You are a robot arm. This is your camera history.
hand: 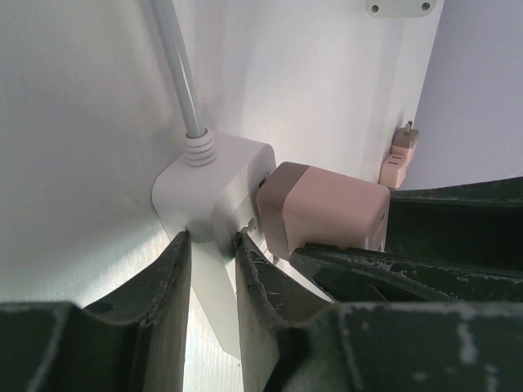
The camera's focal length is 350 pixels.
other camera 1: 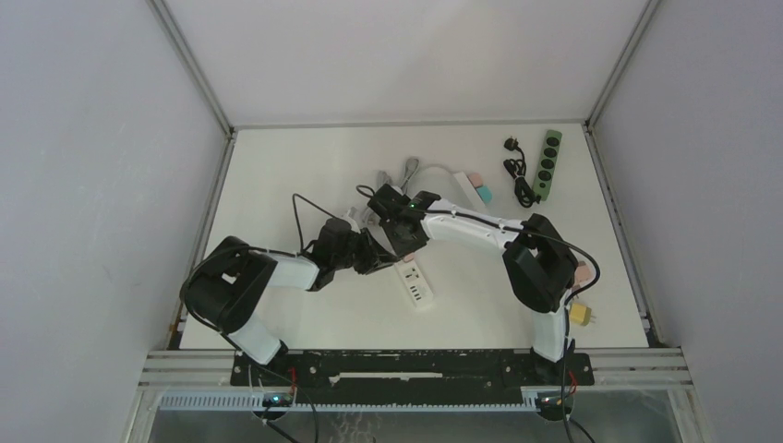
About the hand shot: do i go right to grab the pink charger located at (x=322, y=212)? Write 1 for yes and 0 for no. 1
